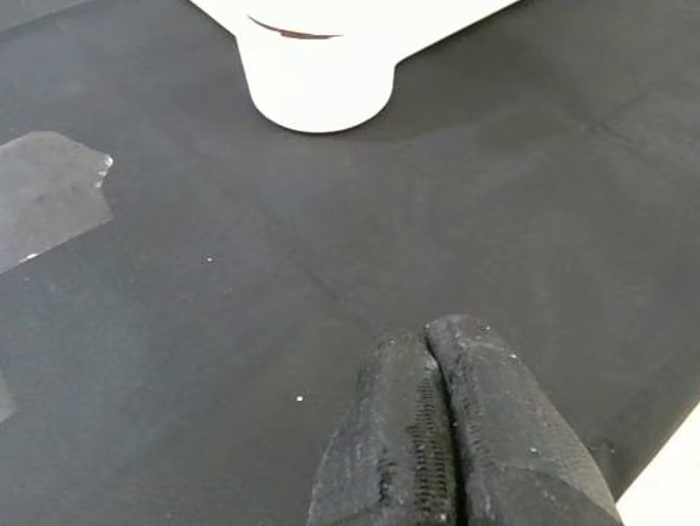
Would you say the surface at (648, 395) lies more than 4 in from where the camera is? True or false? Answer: true
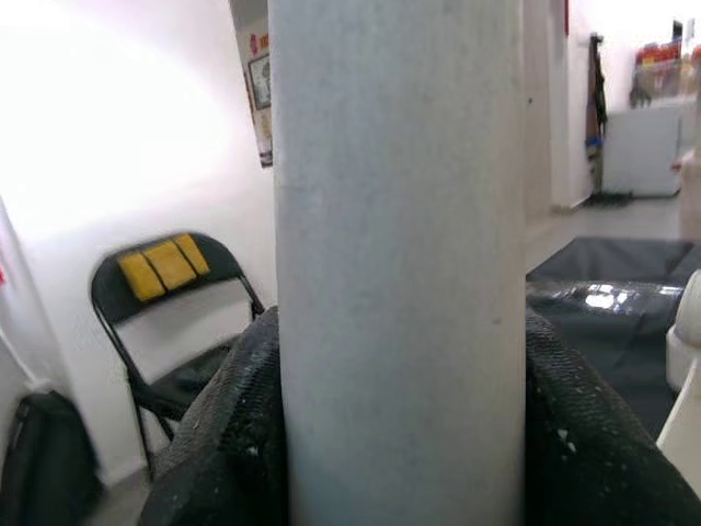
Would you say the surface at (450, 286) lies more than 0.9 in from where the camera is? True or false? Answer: true
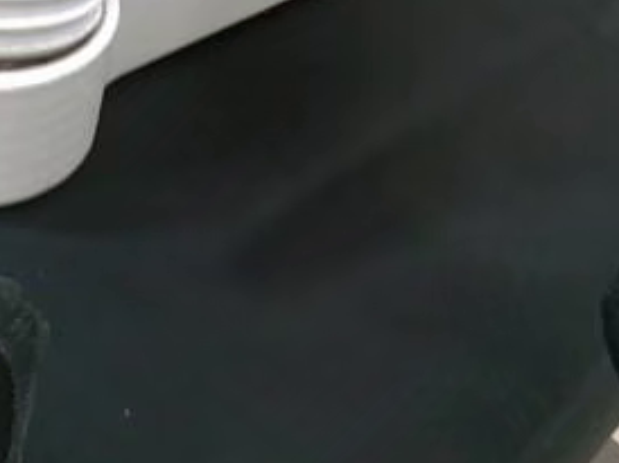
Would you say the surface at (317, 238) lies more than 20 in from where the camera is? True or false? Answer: false
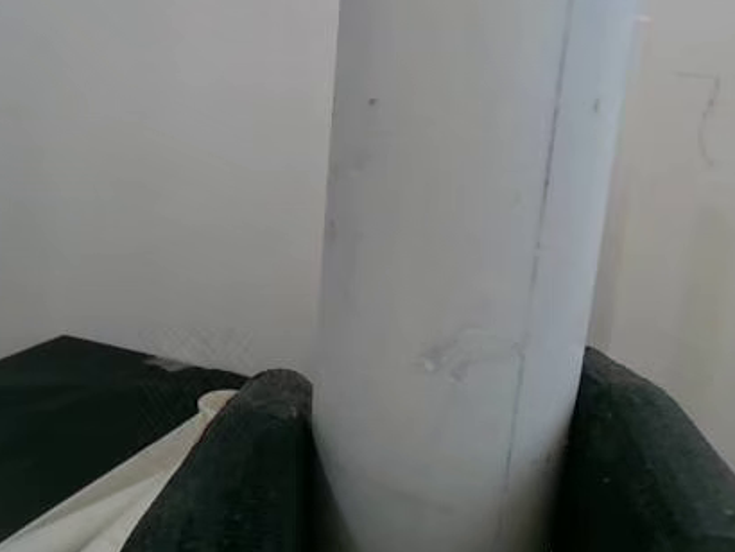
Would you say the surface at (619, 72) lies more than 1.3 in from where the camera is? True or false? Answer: true
